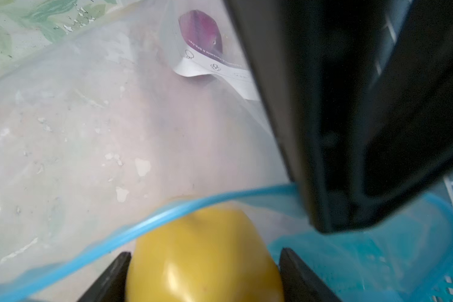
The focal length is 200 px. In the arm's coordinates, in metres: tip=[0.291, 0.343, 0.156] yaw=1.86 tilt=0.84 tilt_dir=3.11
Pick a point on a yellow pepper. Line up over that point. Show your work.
Yellow pepper: pixel (202, 267)
Spot straight below the gripper: (200, 260)
Error right in the picture ~ -0.009 m
Error up in the picture ~ 0.003 m
Picture right, in the arm's axes = (cos(yaw), sin(yaw)) = (cos(1.86), sin(1.86)) = (-0.285, 0.958)
Picture up, in the arm's axes = (-sin(yaw), cos(yaw)) = (-0.958, -0.285)
Move = error right * picture right + error up * picture up = -0.009 * (-0.285, 0.958) + 0.003 * (-0.958, -0.285) = (0.000, -0.009) m
Goal = tip + move = (0.291, 0.343) + (0.000, -0.009) = (0.291, 0.334) m
Length of the move = sqrt(0.000**2 + (-0.009)**2) = 0.009 m
Lined up before the move (within 0.02 m)? 0.009 < 0.02, so yes
